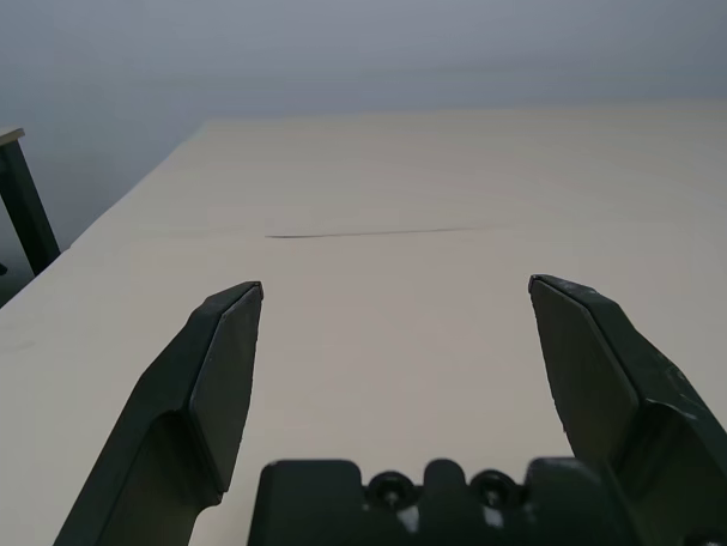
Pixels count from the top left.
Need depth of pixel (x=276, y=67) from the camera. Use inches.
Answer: Close to 36.3 inches.
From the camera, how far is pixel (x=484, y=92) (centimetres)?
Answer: Approximately 89.8 centimetres.
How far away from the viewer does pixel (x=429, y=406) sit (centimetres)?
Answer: Close to 24.1 centimetres.
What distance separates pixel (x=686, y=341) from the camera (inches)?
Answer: I'd say 11.1 inches.
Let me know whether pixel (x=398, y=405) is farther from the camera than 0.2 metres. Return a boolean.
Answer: true
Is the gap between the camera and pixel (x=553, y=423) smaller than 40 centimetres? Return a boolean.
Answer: true
